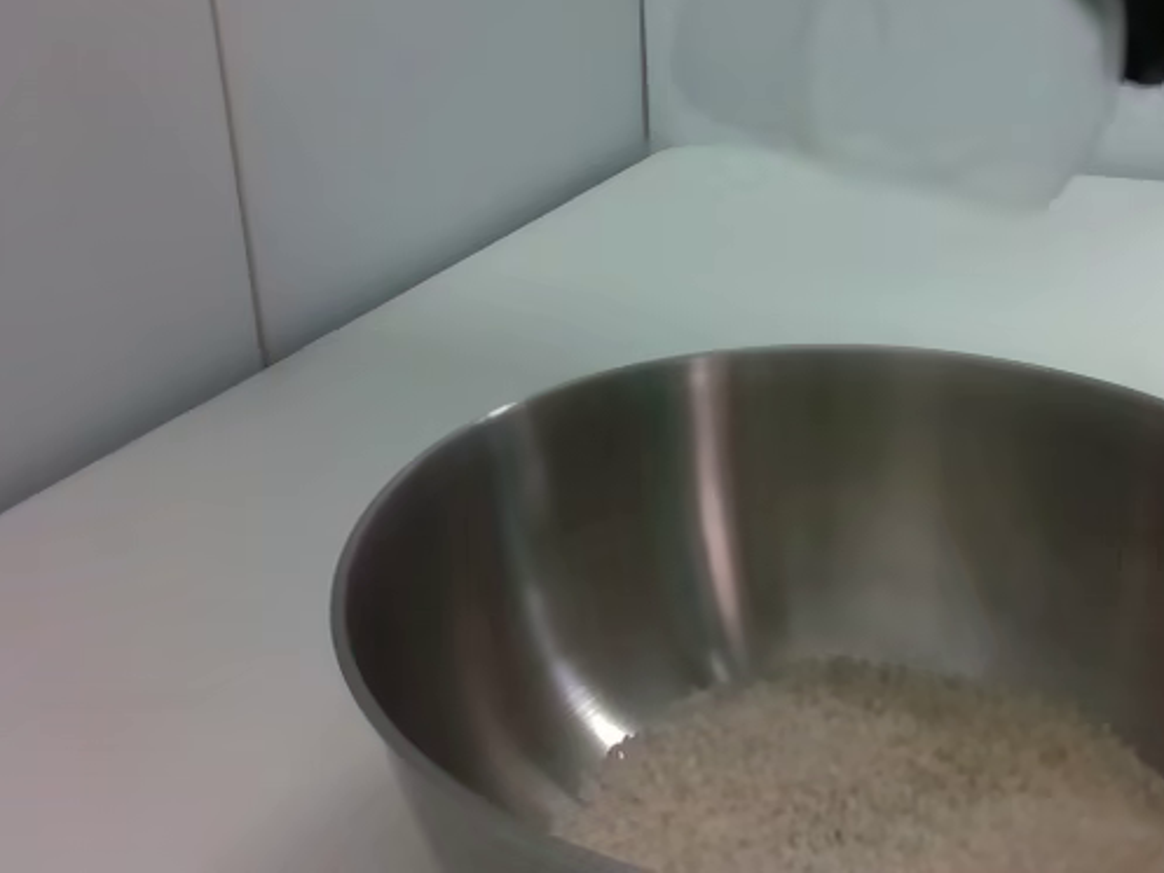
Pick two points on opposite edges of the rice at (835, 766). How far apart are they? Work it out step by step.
Actual span ≈ 13.5 cm
Endpoints: (600, 766), (1144, 766)
Span in pixels = 1144 − 600 = 544 px
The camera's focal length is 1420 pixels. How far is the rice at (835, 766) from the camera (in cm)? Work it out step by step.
Depth = focal length × actual span / span in pixels = 1420 × 13.5 / 544 = 35.2 cm
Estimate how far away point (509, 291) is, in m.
0.728
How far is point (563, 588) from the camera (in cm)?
38.0
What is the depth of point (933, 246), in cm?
75.9
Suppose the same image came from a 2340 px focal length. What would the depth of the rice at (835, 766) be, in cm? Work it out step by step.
Depth = focal length × actual span / span in pixels = 2340 × 13.5 / 544 = 58.1 cm
